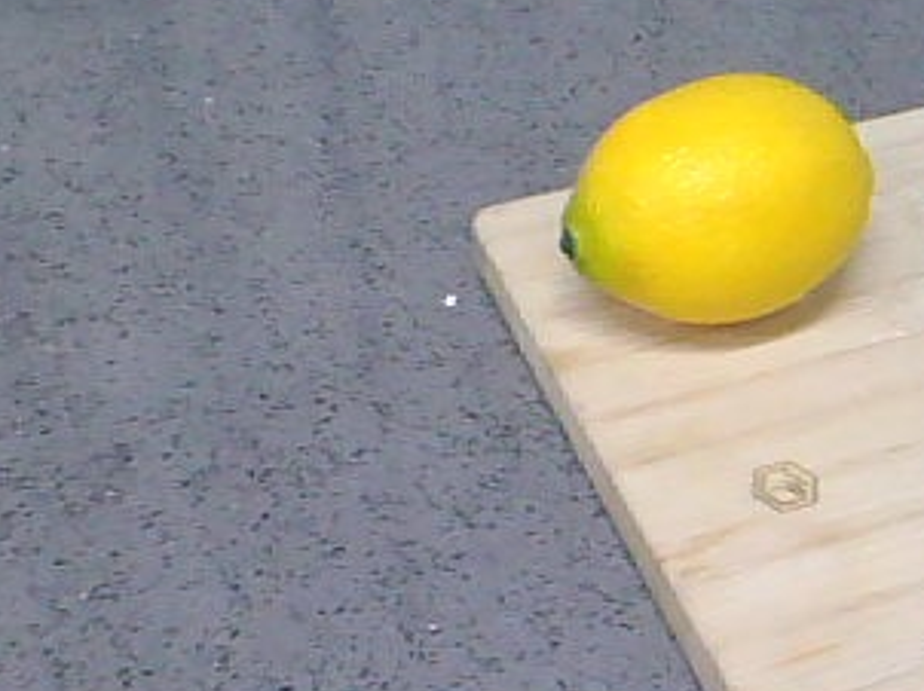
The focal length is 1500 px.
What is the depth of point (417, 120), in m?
0.54
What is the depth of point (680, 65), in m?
0.56
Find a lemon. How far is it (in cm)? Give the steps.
Pixel: (717, 203)
Endpoints: (599, 143), (849, 250)
Size in the image = sqrt((849 - 599)**2 + (250 - 143)**2) = 272 px
Actual size ~ 7.2 cm
Distance = focal length * actual size / size in the image = 1500 * 7.2 / 272 = 39.7 cm
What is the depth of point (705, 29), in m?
0.58
